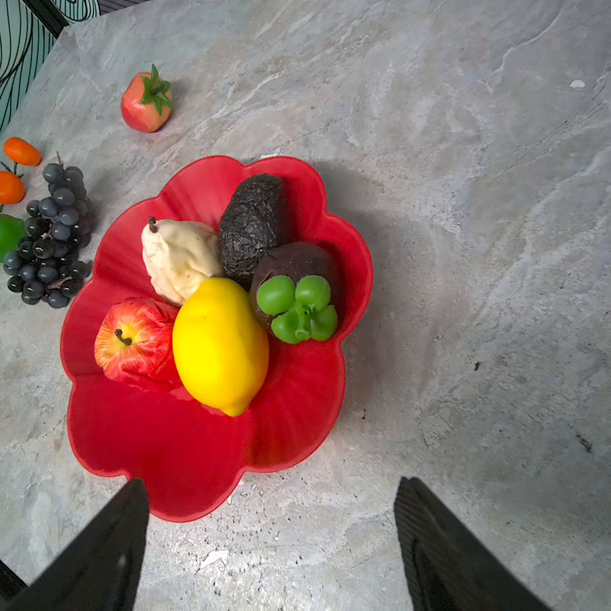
**Which is the smaller object in reality, the red fruit bowl at x=162, y=440 or the red apple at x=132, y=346?**
red apple

**To get the red apple to the red fruit bowl at x=162, y=440, which way does it have to go in the frame: down or up?**
down

**Answer up or down. In the frame, which way is the red fruit bowl at x=162, y=440 from the yellow lemon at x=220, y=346?**
down

**Right or left: which way would the red apple need to move to be horizontally centred in the frame?**
right

